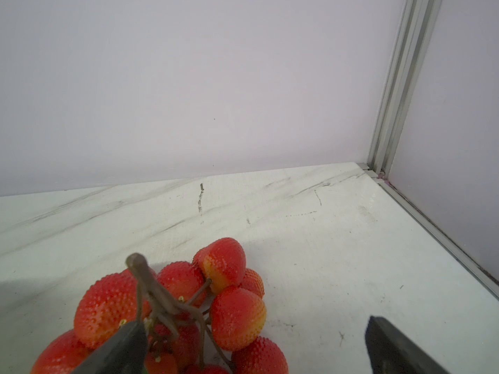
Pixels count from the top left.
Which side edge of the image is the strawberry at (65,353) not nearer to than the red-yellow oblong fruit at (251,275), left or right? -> right
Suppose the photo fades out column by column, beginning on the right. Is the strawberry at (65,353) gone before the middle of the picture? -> no
